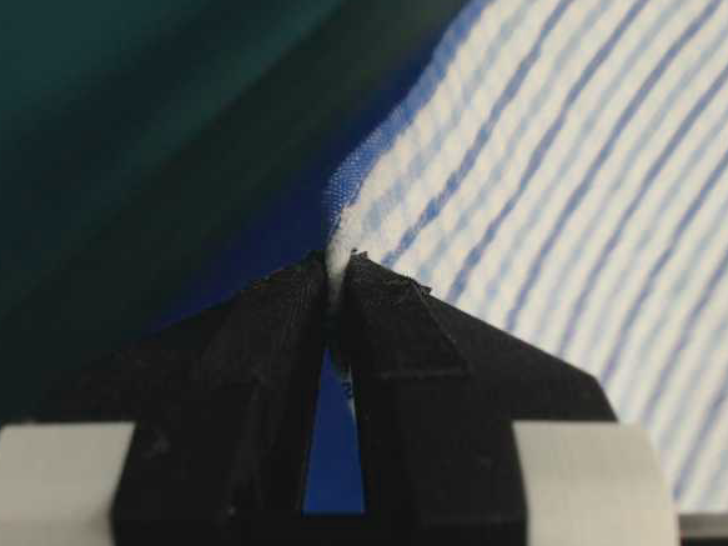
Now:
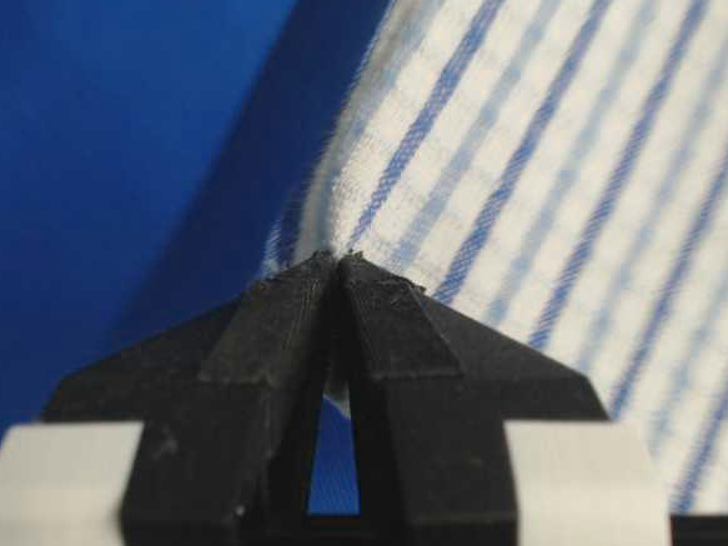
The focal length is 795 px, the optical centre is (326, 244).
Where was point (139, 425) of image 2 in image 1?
on the gripper
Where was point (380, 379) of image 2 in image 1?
on the gripper
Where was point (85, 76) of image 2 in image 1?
hidden
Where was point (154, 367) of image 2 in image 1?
on the gripper
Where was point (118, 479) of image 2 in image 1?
on the gripper
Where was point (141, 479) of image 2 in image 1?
on the gripper
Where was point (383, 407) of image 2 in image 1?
on the gripper
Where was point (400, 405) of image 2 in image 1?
on the gripper
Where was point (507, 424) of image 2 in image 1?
on the gripper
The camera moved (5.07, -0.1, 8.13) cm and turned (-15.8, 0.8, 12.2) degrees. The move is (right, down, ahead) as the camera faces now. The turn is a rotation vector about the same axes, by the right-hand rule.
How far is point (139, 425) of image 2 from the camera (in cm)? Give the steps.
Same point in image 1: it moves with the camera, so can't triangulate
Estimated depth ~ 7.8 cm
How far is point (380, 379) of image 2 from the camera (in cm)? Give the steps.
Same point in image 1: it moves with the camera, so can't triangulate
Estimated depth ~ 9.1 cm
